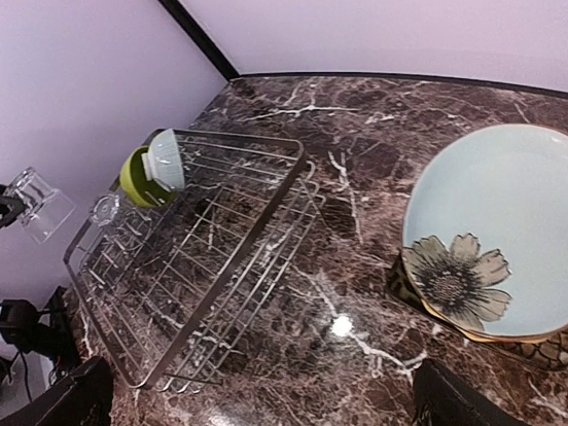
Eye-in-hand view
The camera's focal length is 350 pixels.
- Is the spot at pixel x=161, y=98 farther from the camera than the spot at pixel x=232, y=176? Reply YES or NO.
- YES
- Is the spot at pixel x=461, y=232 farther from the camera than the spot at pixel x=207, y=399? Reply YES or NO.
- NO
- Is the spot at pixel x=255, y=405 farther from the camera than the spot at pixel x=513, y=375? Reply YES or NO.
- YES
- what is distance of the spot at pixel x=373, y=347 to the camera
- approximately 316 millimeters
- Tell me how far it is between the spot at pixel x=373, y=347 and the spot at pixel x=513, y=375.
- approximately 137 millimeters
